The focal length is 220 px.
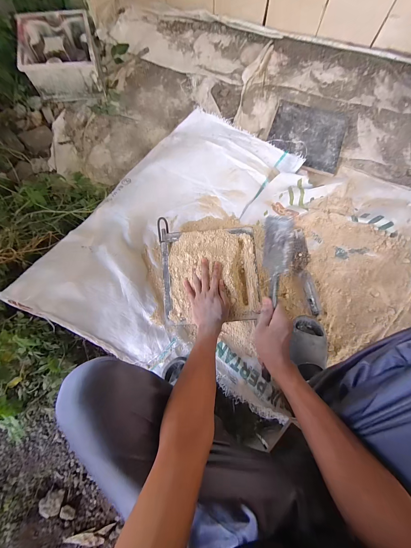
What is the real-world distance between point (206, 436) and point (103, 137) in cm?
94.4

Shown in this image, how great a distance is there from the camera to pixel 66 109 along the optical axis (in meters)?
0.81

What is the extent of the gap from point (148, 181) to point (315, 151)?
0.56m

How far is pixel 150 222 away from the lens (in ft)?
2.32

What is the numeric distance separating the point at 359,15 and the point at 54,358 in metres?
1.43

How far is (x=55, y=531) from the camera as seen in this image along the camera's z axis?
55.0 cm

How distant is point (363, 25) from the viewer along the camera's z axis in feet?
2.43

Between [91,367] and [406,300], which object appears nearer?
[91,367]

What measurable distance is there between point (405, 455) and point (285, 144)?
81.0cm

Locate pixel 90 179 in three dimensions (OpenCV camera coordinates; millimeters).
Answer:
(-391, -322, 748)

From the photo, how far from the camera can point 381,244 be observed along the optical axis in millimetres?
656

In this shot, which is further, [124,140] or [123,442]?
[124,140]

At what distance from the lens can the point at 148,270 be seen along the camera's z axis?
2.244ft

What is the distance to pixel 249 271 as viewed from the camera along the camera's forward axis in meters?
0.56

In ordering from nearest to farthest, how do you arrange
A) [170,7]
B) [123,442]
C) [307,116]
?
[123,442], [307,116], [170,7]

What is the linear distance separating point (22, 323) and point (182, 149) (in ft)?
2.26

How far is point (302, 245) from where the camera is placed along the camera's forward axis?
68.4 centimetres

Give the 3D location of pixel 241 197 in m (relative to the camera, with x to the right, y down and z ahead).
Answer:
(0.116, -0.246, 0.708)

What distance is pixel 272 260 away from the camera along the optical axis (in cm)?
38.4

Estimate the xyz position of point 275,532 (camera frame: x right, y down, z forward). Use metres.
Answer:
(0.083, 0.309, 0.263)

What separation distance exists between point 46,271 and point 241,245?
1.726 ft

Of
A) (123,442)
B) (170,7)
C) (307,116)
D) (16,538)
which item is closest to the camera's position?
(123,442)
